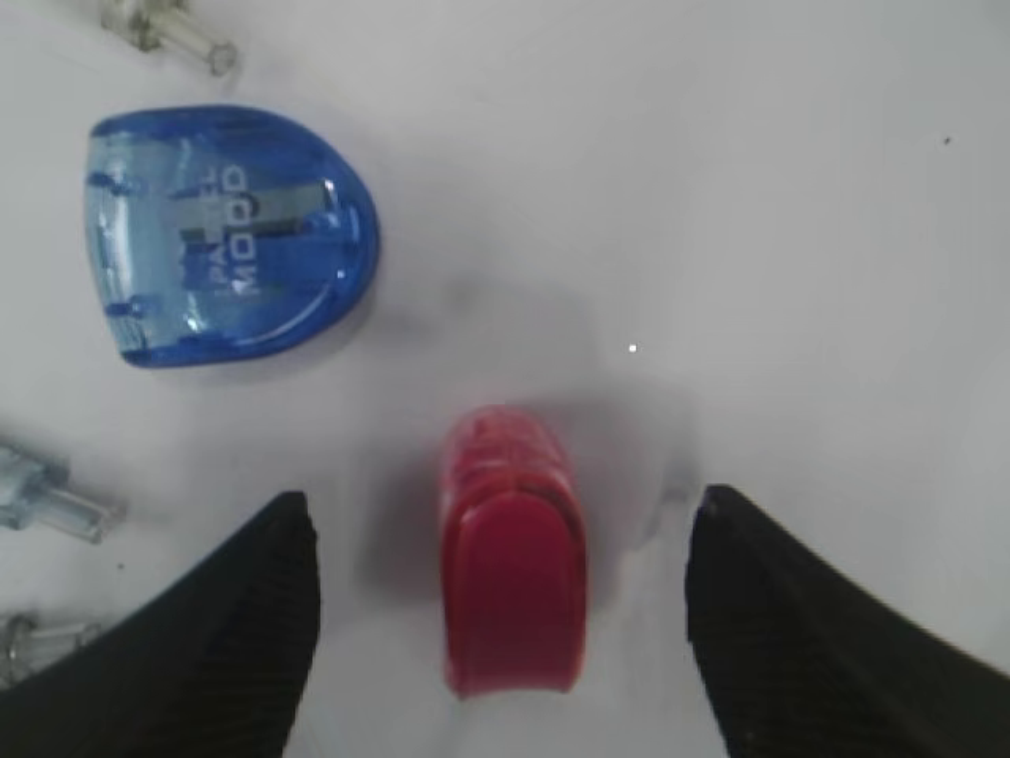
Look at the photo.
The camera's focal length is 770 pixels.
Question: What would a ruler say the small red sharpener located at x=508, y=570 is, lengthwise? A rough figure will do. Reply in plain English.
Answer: The actual length of the small red sharpener located at x=508, y=570 is close to 4 centimetres.

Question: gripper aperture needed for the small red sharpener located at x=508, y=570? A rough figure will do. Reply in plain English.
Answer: The width of the small red sharpener located at x=508, y=570 is 2 centimetres.

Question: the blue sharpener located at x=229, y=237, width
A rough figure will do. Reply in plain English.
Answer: The blue sharpener located at x=229, y=237 has a width of 4 centimetres.

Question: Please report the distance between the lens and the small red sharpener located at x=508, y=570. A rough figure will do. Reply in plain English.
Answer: From where the picture was taken, the small red sharpener located at x=508, y=570 is about 10 centimetres away.

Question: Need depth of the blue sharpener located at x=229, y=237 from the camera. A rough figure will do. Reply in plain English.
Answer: The blue sharpener located at x=229, y=237 has a depth from the camera of 11 centimetres.

